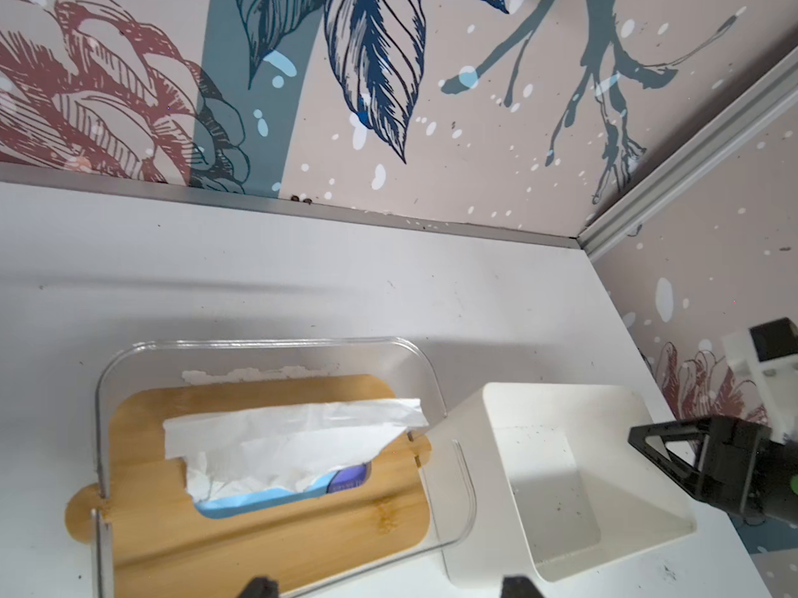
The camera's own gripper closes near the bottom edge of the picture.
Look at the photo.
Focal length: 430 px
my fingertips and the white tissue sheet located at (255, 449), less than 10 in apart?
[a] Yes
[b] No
a

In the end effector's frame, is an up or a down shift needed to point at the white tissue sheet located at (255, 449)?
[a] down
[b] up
a

